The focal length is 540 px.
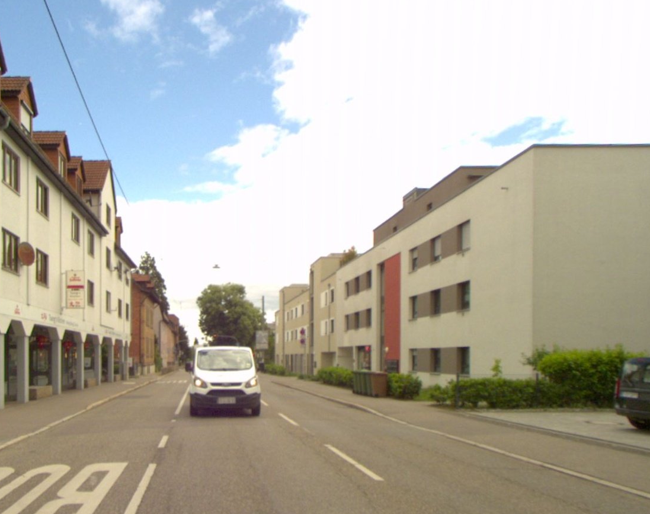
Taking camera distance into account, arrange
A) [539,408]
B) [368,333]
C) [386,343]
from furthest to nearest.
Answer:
[368,333] → [386,343] → [539,408]

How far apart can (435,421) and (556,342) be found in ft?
28.0

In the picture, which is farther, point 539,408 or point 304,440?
point 539,408

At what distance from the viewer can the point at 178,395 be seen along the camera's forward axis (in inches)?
926

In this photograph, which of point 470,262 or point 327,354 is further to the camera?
point 327,354

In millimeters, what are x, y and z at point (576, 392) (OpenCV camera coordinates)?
(7281, 4216, 17757)

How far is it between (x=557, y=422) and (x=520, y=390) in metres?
2.32

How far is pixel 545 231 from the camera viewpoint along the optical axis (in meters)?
22.5

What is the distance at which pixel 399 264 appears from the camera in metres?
36.1

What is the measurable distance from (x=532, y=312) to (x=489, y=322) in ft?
10.2

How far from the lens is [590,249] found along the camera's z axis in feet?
74.6

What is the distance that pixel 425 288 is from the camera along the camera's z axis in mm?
31813

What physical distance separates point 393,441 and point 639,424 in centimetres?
516

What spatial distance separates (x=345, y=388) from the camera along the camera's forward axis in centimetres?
2897

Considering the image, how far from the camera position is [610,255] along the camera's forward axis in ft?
75.1

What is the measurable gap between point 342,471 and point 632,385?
7.92m

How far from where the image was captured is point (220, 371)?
48.3ft

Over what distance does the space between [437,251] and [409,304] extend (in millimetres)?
4206

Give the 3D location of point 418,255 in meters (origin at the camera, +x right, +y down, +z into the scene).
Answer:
(4.99, 0.14, 33.81)

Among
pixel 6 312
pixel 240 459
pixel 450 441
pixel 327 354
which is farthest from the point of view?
pixel 327 354

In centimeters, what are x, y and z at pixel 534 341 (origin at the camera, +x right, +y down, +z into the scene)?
(740, 330, 2187)

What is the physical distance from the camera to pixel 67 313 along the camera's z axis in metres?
22.6
